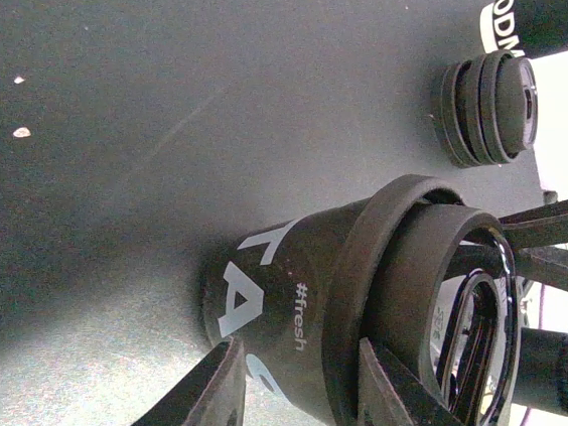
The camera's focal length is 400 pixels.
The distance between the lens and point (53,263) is 5.4 inches.
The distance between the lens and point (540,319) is 17.3 inches.
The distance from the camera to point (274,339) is 4.4 inches.
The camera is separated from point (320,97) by 9.0 inches.
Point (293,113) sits 8.4 inches from the camera.
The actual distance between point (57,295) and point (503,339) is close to 5.8 inches.
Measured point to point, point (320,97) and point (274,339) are 6.2 inches apart.
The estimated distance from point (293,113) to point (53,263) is 5.3 inches.
